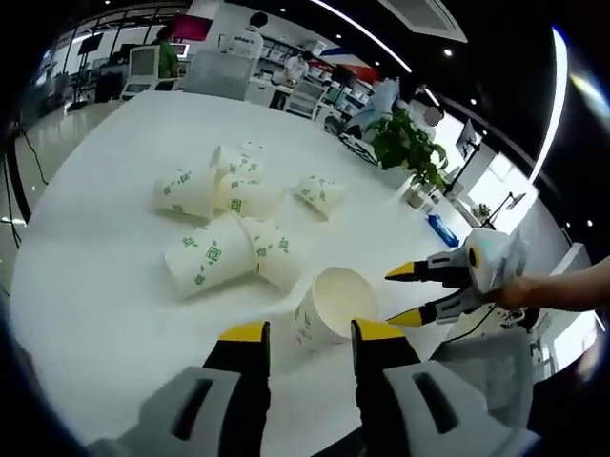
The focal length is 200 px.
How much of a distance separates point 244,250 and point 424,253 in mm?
500

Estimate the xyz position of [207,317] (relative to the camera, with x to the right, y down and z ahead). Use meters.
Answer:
(-0.103, 0.090, 0.171)

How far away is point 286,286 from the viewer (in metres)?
0.212

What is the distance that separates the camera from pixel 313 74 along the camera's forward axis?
408.3 centimetres

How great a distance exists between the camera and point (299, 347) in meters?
0.192

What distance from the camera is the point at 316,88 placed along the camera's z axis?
2484 mm

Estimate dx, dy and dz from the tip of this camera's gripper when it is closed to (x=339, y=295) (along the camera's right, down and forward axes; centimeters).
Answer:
(3.2, 1.4, 6.1)

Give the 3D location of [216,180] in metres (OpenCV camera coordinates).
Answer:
(-0.124, -0.064, 0.245)

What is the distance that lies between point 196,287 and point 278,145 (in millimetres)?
514

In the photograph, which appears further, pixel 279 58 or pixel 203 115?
pixel 279 58

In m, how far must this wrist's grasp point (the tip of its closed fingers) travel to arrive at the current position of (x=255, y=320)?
0.100

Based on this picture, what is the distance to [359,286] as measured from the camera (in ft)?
0.613

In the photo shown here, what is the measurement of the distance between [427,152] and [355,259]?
0.589 meters

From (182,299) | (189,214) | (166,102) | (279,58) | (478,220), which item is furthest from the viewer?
(279,58)

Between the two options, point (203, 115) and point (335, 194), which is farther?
point (203, 115)

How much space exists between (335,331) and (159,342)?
16.2 cm

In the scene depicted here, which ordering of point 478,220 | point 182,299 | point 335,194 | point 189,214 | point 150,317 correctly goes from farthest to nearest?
point 478,220 > point 335,194 > point 189,214 > point 182,299 > point 150,317

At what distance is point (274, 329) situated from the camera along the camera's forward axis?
19.6 cm

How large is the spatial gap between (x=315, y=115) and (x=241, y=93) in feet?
6.351

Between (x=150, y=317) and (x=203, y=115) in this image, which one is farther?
(x=203, y=115)

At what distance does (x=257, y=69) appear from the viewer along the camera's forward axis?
346.5cm

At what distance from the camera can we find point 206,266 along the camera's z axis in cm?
16.0

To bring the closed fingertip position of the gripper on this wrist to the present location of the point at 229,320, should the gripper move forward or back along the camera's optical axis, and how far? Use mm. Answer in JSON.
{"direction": "forward", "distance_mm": 56}

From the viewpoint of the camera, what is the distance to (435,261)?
0.250 metres

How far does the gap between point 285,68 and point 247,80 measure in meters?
2.852

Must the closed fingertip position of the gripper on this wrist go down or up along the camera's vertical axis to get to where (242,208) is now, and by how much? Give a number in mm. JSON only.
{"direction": "up", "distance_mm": 77}

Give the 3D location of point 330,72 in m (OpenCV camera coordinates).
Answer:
(0.548, -4.085, 4.112)
